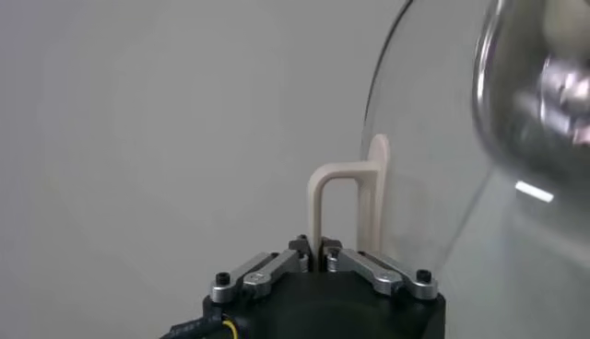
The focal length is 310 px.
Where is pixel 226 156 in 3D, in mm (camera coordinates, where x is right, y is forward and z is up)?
(-130, 576, 35)

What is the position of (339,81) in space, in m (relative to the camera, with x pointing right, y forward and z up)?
(0.076, 0.521, 0.159)

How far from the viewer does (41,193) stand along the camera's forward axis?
60.7cm

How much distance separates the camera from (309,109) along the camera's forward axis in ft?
1.771

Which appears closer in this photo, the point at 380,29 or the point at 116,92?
the point at 380,29

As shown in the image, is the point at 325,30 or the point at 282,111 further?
the point at 282,111

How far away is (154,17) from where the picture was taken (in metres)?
0.492

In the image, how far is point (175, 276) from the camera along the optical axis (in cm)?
68.1

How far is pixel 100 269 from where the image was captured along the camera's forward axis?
2.211ft

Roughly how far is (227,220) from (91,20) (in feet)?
1.382

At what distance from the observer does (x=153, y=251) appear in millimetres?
657

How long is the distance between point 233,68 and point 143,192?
0.307 m

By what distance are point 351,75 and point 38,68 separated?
54.3 cm

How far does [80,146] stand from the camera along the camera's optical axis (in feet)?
1.876

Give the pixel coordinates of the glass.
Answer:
(433,174)

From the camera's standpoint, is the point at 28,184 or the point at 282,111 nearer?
the point at 282,111

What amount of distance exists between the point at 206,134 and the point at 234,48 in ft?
0.523

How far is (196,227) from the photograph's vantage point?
63.6cm
